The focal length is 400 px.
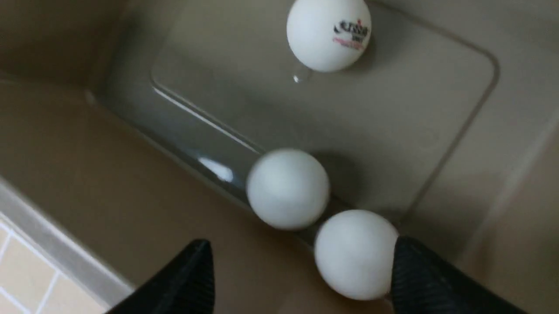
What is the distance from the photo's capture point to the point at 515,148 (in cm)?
18.6

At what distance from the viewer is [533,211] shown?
0.559 feet

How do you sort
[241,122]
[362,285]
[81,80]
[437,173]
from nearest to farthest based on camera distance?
[362,285]
[437,173]
[241,122]
[81,80]

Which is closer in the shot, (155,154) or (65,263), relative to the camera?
(65,263)

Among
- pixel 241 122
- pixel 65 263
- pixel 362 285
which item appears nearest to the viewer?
pixel 65 263

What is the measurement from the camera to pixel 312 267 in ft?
0.66

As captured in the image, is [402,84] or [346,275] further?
[402,84]

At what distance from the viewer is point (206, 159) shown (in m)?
0.23

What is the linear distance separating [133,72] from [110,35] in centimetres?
2.8

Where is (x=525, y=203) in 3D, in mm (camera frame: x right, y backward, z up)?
(106, -177, -18)

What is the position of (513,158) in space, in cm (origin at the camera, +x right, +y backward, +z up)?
(10.6, -18.7, 0.3)

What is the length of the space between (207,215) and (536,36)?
179 mm

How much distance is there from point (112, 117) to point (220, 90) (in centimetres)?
7.2

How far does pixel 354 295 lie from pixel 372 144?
0.08 meters

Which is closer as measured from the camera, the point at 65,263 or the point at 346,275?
the point at 65,263

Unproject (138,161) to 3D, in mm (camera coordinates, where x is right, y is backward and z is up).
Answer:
(-81, -215, 1)

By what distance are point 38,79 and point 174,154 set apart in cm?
8.7

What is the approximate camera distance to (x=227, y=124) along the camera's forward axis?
0.23 metres

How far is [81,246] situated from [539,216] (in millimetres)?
180

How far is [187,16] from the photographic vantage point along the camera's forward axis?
0.24 meters

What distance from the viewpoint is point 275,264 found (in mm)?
188

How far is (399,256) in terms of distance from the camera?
0.11m

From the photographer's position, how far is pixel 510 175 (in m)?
0.19
